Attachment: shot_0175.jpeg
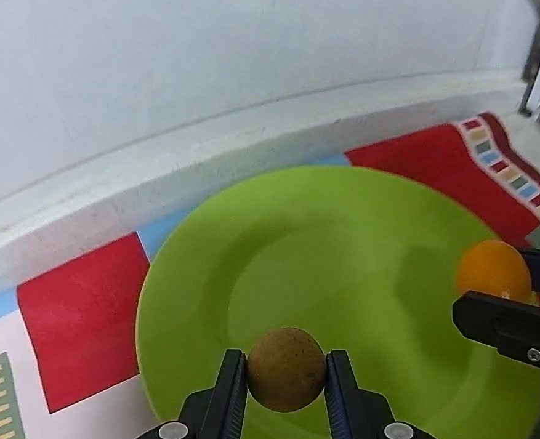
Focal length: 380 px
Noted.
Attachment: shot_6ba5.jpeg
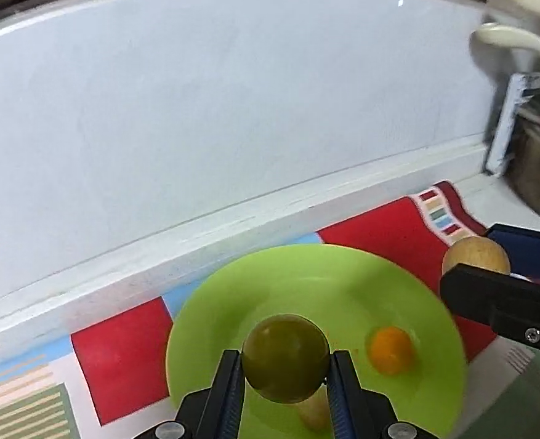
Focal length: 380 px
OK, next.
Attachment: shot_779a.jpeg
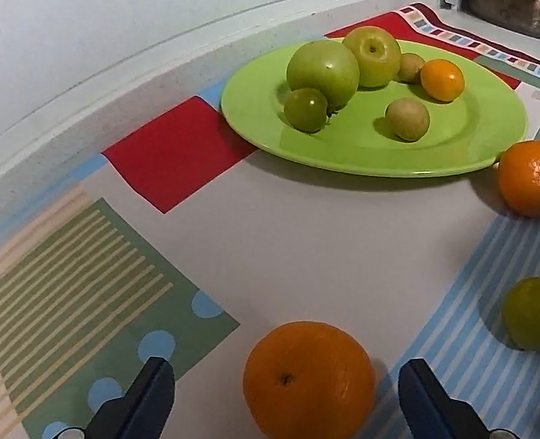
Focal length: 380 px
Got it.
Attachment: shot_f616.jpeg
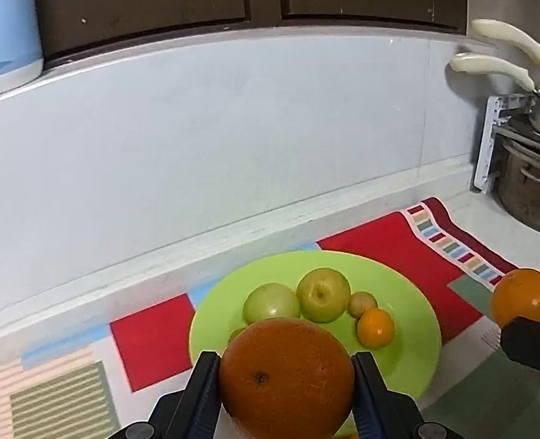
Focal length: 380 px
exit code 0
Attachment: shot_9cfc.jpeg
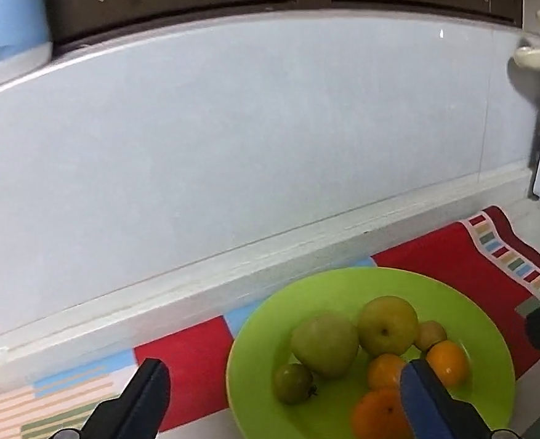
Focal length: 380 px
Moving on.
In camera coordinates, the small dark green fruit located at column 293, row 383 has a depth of 239 mm.
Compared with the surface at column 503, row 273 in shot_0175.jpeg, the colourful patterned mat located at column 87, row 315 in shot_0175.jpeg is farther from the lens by 57 mm.
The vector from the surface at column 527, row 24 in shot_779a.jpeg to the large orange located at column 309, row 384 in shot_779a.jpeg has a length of 589 mm.
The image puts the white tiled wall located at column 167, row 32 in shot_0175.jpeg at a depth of 181 mm.
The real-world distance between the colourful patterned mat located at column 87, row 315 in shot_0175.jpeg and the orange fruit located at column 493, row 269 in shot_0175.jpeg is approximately 202 mm.
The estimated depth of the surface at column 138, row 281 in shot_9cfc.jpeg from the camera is 299 mm.
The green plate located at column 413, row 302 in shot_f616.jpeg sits 331 mm from the camera.
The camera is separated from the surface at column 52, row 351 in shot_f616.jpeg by 309 mm.
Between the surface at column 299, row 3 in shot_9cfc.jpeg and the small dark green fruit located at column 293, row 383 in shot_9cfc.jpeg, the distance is 327 mm.
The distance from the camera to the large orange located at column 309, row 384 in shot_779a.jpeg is 96 mm.
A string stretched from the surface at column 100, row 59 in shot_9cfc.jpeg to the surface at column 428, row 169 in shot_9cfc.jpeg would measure 336 mm.
